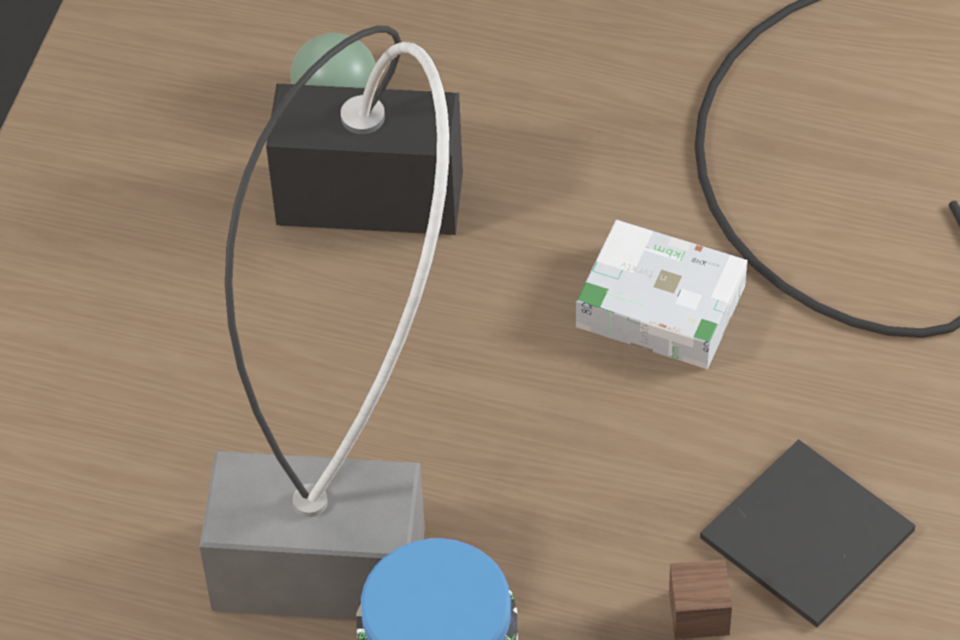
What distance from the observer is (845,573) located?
68.77 inches

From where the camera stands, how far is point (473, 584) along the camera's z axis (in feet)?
5.333

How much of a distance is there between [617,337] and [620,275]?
0.126 ft

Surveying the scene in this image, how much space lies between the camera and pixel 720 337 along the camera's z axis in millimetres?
1850

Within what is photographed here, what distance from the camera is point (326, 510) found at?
5.577 ft

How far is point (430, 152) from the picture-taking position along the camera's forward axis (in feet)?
6.038

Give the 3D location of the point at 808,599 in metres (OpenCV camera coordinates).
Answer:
(0.190, 0.162, 1.737)

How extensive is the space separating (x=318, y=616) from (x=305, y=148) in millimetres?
297

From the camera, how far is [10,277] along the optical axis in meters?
1.896

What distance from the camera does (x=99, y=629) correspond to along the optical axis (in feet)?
5.723

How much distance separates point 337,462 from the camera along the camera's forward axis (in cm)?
166.9

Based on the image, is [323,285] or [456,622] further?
[323,285]

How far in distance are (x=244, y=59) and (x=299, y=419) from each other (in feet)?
0.961

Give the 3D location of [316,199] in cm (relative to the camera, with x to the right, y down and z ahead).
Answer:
(-10.3, -7.6, 188.7)

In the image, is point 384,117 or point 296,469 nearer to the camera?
point 296,469

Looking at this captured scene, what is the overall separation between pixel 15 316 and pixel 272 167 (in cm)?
18.7

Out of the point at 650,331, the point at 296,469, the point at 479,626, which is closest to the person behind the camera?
the point at 479,626
